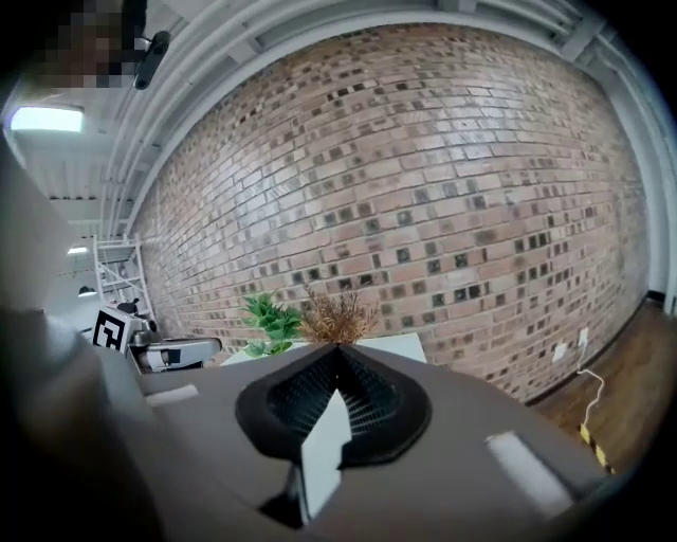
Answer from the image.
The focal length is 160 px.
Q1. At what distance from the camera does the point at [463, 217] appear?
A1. around 44.0 cm

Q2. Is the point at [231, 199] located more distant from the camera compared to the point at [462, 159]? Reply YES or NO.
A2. YES

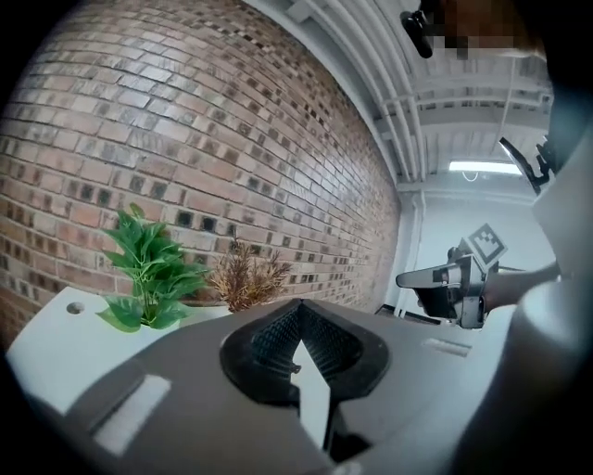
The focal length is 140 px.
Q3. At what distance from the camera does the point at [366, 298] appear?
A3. around 157.3 cm

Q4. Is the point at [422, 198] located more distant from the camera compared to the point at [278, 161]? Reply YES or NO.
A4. YES

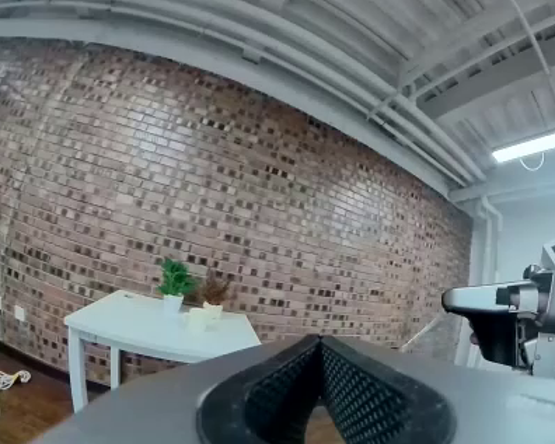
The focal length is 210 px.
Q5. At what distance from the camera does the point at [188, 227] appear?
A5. around 129.5 cm

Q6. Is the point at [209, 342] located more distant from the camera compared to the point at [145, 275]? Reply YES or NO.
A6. NO

